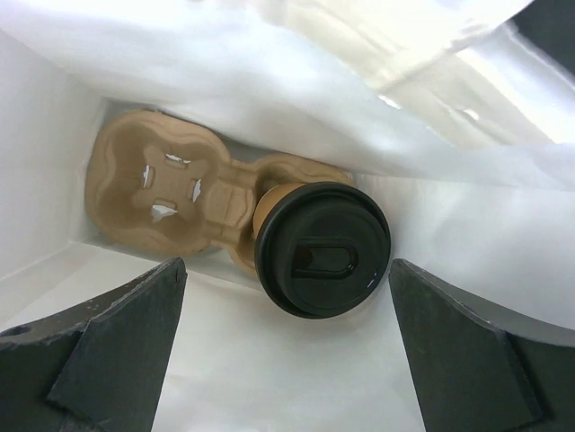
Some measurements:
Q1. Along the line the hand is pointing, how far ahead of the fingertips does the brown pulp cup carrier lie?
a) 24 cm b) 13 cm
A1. b) 13 cm

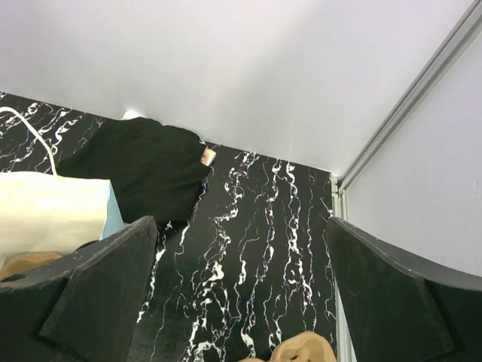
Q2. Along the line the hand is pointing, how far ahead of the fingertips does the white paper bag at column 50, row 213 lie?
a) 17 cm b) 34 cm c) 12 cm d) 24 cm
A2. a) 17 cm

